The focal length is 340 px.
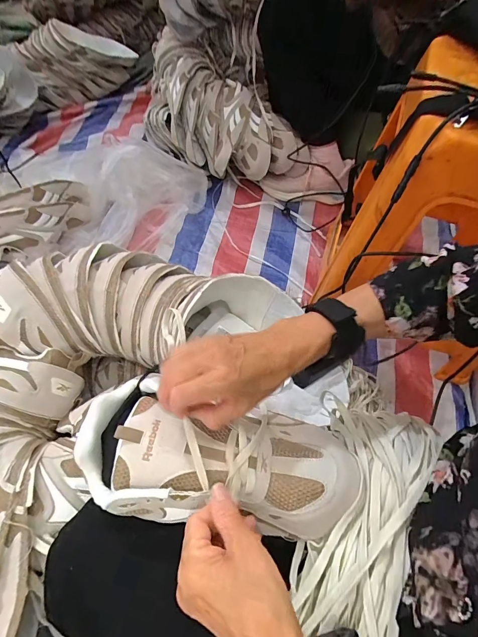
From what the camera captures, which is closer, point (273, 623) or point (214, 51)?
point (273, 623)

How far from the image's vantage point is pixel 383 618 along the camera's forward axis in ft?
0.846

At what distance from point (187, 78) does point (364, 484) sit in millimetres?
909

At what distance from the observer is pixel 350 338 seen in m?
0.314

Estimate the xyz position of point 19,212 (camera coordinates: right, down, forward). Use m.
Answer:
(-0.467, -0.226, 0.727)

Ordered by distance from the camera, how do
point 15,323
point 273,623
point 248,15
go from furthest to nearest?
1. point 248,15
2. point 15,323
3. point 273,623

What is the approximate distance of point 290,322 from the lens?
1.048 ft

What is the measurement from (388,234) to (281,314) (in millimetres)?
202

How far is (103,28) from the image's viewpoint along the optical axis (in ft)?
3.560

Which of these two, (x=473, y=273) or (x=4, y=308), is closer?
(x=473, y=273)

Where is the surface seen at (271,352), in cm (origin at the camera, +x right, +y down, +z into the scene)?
(2.8, 2.9, 29.2)

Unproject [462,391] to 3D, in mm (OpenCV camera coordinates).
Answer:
(464, 152, 710)

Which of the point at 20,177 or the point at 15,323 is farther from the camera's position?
the point at 20,177

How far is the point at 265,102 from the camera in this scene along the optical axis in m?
0.862

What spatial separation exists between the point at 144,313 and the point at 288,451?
0.270m

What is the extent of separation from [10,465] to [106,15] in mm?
1349

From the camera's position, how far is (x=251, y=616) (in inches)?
8.24

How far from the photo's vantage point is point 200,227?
0.922 metres

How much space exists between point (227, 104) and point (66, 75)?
0.545 meters

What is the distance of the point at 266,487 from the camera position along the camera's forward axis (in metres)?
0.308

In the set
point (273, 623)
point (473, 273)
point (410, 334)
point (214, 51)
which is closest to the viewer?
point (273, 623)

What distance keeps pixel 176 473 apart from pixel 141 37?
141.8cm

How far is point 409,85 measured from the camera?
39.7 cm
